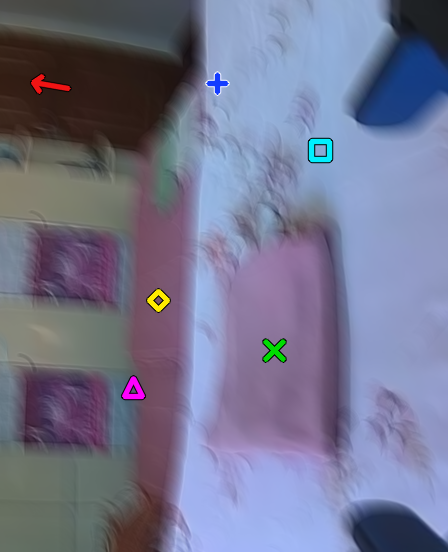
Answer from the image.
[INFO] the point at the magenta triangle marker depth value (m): 2.9
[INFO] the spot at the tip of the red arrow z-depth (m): 3.4
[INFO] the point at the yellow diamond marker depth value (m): 2.1
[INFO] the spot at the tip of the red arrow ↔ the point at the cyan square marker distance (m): 3.3
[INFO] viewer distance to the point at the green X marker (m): 0.6
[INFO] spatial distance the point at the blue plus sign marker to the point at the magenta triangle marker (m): 2.2
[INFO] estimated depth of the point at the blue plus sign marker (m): 1.0
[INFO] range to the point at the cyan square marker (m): 0.6
